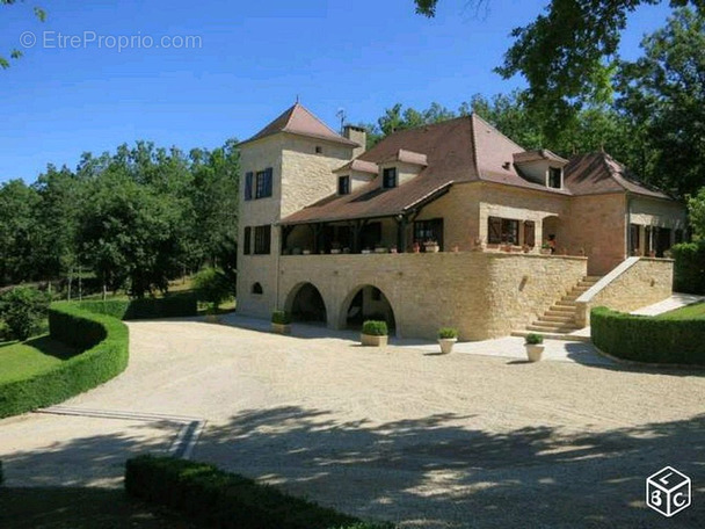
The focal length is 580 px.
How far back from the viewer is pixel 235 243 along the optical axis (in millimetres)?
36156

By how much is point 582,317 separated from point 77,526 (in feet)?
59.6

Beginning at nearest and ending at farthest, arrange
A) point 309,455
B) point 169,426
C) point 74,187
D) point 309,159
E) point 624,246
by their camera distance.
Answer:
point 309,455 < point 169,426 < point 624,246 < point 309,159 < point 74,187

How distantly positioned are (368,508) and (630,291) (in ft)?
64.7

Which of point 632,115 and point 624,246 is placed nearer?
point 624,246

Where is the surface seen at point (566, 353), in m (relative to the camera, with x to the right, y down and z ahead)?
(6.34, 2.63, 17.23)

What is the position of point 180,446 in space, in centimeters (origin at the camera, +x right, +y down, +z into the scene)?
(-284, 299, 959)

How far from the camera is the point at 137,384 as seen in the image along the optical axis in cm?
1509

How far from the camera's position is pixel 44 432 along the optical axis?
11.1m

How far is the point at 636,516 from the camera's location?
5.38 meters

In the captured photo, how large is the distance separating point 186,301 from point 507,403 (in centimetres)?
2528

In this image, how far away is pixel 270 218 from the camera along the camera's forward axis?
31.0 meters

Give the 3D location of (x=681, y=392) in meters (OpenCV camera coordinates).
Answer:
(6.83, 2.66, 12.09)

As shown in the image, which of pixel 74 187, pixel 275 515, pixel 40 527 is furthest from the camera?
pixel 74 187

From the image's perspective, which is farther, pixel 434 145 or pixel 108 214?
pixel 108 214

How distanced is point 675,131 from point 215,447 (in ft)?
100

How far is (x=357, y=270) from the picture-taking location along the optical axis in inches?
971

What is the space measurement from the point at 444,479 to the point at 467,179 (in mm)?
17852

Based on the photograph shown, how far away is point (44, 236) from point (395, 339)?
160 feet

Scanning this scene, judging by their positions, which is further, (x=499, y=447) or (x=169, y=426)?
(x=169, y=426)

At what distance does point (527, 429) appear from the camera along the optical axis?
9711 millimetres

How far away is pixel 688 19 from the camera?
101 feet

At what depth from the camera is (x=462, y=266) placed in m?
20.8
